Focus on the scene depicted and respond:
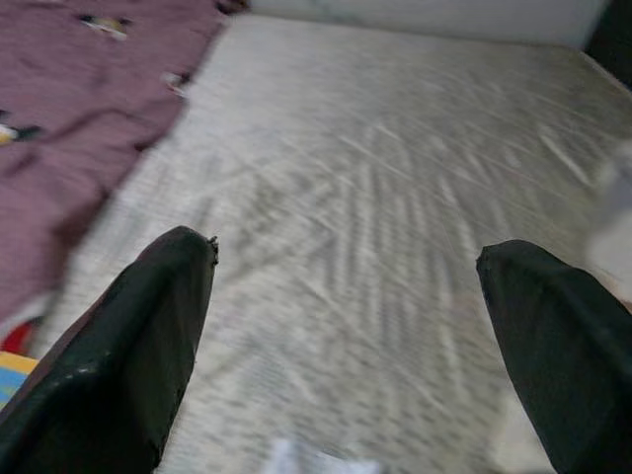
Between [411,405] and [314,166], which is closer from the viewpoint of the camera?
[411,405]

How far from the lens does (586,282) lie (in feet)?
0.24

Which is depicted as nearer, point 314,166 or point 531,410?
point 531,410

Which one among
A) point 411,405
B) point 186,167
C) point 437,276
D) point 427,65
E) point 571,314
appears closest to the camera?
point 571,314

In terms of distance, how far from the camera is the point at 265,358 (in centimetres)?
43.0

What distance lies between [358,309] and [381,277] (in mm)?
61

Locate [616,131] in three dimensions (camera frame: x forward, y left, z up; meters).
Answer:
(0.876, -0.663, 0.229)

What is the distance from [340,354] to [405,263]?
0.553 feet

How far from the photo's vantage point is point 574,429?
6.8 centimetres

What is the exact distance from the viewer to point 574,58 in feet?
3.77

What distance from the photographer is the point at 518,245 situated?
9.4cm

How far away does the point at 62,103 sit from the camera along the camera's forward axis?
73.0 cm

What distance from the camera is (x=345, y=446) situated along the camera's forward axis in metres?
0.37

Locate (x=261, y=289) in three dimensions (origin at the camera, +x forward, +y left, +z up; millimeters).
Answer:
(495, 66, -67)

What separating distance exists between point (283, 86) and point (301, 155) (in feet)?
0.89

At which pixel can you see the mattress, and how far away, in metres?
[374, 197], 0.641 metres

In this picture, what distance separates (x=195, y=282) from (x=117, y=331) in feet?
0.09

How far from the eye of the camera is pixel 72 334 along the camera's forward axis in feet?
0.20
